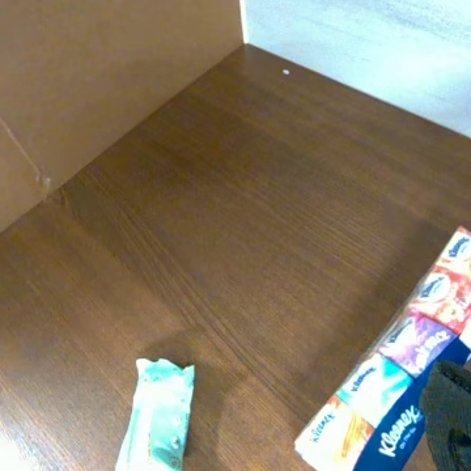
Along the approach axis only, how far from the fingertips to the tissue pack? 20.9 centimetres
Gripper needs to face the pale green packet. What's the shift across and up/down? 5.4 centimetres to the left and 24.8 centimetres down
left/right distance from the fingertips to the tissue pack 16.7 centimetres to the right
What depth does the camera see the pale green packet at? 38.8 centimetres
